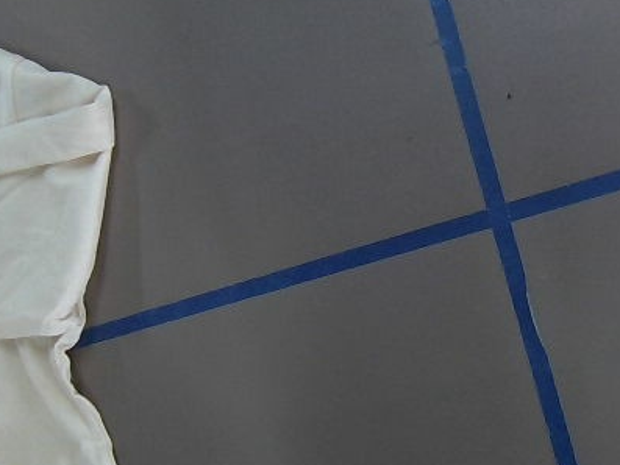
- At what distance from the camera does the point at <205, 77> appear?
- 16.4 inches
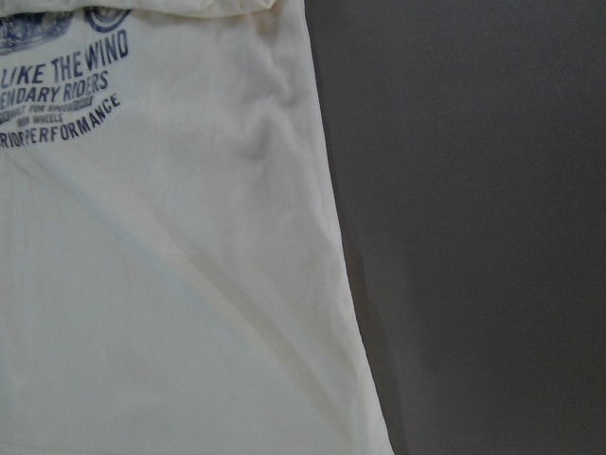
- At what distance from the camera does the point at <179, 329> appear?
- 10.3 inches
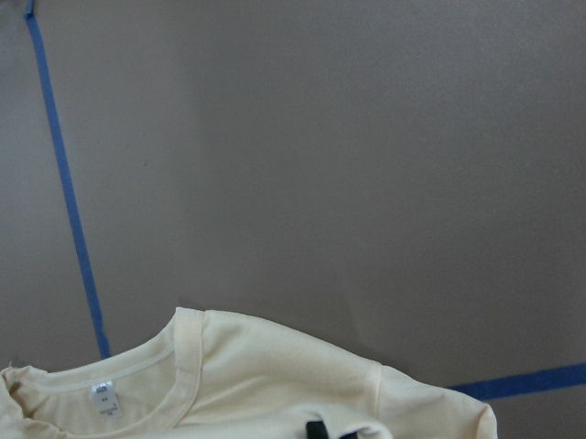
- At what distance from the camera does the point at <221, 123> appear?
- 11.0 inches
